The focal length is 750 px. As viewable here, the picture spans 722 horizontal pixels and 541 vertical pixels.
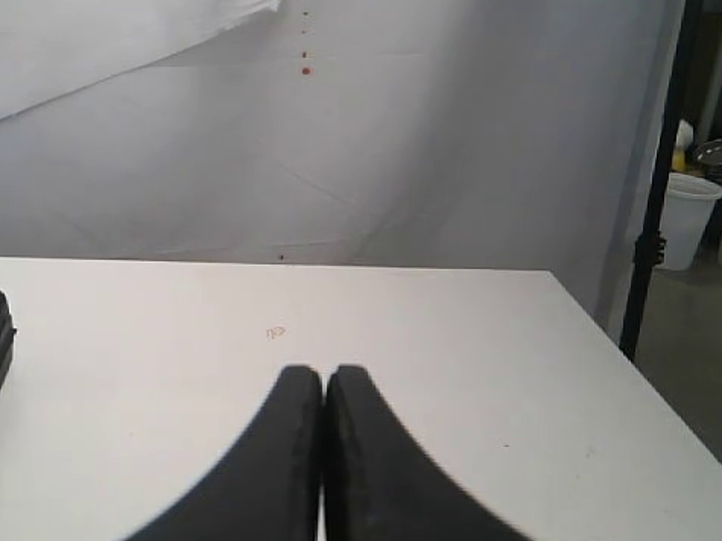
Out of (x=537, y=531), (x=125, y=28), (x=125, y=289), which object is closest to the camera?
(x=537, y=531)

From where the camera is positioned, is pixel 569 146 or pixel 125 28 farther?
pixel 569 146

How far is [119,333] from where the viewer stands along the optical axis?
57.0 cm

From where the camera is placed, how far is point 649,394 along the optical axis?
57.3cm

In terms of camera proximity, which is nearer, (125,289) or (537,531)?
(537,531)

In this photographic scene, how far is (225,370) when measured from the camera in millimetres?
541

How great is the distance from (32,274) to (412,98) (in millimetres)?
523

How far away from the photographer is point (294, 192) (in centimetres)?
98.0

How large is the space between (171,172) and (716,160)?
3.050 m

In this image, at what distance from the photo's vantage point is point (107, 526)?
1.287ft

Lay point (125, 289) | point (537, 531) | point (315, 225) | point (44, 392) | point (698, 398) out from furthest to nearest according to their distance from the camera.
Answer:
point (698, 398) > point (315, 225) > point (125, 289) > point (44, 392) > point (537, 531)

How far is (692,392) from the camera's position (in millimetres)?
2033

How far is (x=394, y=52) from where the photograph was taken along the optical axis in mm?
932

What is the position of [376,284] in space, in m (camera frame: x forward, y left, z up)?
(0.700, -0.014, -0.013)

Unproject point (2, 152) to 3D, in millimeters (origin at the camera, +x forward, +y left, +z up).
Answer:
(893, 439, 144)

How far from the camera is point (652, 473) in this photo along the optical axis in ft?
1.599

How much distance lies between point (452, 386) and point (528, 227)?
0.547 meters

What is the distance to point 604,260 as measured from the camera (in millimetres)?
1098

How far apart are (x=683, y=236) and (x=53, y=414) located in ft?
8.912

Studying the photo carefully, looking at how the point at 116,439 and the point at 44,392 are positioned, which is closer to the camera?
the point at 116,439

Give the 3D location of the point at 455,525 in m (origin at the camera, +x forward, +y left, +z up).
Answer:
(0.073, -0.009, -0.024)

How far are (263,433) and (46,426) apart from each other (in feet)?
1.376

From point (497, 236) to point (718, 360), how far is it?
1454 millimetres
